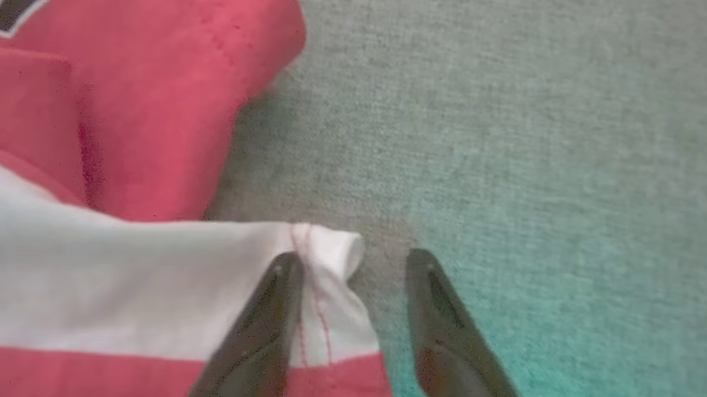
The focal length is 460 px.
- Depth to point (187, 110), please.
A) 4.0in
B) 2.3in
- A) 4.0in
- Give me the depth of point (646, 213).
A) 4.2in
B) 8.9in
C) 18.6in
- A) 4.2in
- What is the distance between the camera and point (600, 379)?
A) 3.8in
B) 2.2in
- A) 3.8in
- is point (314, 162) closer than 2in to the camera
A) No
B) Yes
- A) No
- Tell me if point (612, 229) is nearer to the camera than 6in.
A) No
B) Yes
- B) Yes
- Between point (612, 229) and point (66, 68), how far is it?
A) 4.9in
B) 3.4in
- A) 4.9in
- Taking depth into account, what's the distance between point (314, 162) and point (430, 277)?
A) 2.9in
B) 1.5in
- B) 1.5in
